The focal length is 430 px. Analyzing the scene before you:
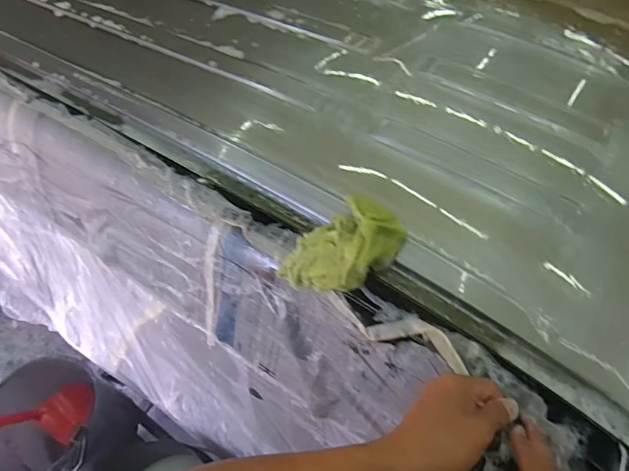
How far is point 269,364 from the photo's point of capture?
691 mm

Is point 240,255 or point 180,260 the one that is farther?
point 180,260

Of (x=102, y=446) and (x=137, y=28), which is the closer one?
(x=137, y=28)

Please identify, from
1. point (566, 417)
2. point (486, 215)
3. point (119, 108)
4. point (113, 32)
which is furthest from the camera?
point (113, 32)

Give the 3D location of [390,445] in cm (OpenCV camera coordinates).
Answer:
(6.2, 17.1, 34.0)

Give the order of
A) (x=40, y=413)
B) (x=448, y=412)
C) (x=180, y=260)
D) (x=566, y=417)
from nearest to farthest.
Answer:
(x=448, y=412) → (x=566, y=417) → (x=180, y=260) → (x=40, y=413)

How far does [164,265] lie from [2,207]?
1.877ft

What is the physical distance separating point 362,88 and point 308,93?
0.09m

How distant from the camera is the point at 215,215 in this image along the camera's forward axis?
2.084ft

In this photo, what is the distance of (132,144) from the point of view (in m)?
0.73

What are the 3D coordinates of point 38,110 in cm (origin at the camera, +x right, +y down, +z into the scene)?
(-48.2, -21.9, 80.1)

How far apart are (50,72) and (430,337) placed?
2.799 ft

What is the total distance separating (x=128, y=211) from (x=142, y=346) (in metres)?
0.38

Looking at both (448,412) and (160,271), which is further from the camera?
(160,271)

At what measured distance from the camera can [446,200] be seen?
1.999 ft

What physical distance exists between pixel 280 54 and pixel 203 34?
174 mm

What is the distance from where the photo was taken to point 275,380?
700 mm

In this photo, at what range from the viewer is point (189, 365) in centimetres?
89.0

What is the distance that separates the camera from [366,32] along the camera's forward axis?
801 millimetres

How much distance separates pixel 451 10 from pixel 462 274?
0.54 meters

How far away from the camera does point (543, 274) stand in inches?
21.36

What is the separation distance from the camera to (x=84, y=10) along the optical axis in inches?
37.87

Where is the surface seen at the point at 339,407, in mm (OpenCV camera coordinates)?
(39, 260, 636)
